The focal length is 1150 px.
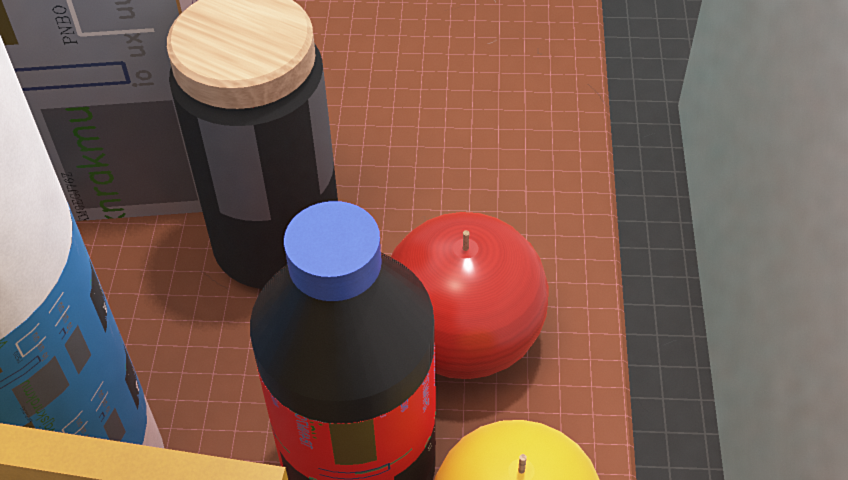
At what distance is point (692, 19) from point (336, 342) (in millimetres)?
1317

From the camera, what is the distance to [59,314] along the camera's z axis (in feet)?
1.163

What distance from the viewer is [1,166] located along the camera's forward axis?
1.001ft

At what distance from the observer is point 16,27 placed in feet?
1.523

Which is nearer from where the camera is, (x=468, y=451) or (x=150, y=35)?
(x=468, y=451)

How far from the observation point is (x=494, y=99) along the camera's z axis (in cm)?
61.0

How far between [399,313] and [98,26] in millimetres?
188

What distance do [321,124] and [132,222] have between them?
14.0 cm

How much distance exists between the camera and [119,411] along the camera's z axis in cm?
41.4

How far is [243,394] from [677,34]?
3.916ft

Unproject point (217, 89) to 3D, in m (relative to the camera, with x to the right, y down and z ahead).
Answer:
(-0.077, -0.056, 0.432)

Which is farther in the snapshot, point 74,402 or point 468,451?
point 468,451

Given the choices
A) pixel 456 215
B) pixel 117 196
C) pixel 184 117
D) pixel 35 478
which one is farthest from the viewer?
pixel 117 196

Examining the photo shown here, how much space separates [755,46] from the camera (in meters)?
1.083

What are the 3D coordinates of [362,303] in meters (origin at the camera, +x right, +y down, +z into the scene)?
(-0.020, 0.020, 0.369)

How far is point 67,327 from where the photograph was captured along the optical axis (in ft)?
1.186

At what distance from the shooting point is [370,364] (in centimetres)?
37.6
